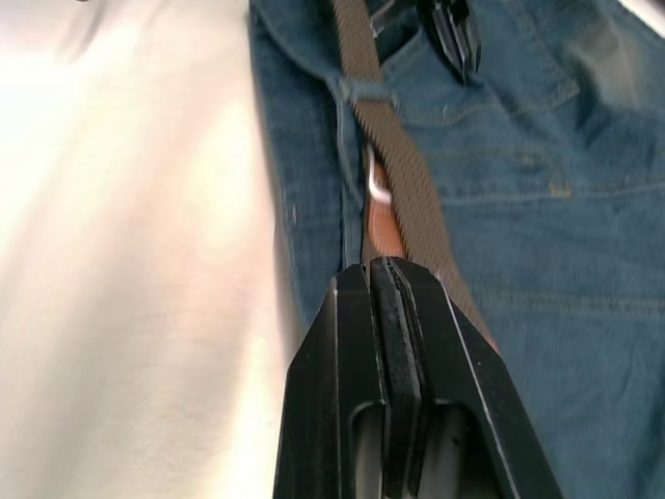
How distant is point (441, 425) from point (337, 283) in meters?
0.03

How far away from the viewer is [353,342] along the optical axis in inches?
2.48

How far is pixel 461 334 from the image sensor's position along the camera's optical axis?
0.212 ft

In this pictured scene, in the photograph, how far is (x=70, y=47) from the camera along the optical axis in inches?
11.60

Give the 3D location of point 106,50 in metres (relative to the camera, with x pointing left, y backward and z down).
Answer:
(0.167, -0.298, -0.145)

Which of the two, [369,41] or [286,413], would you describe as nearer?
[286,413]

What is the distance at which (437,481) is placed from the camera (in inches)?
2.41

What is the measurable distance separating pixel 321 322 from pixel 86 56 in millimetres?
323

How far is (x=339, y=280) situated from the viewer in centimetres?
7.8

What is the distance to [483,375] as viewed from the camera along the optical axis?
59mm

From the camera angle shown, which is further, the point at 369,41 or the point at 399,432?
the point at 369,41

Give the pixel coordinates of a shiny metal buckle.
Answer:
(374,187)

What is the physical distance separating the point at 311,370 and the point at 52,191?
24.9 cm

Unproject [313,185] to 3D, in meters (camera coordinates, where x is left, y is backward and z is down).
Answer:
(0.010, -0.215, -0.032)

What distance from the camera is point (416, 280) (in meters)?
0.07

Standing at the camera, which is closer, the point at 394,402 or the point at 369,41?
the point at 394,402

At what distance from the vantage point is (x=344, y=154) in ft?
0.68
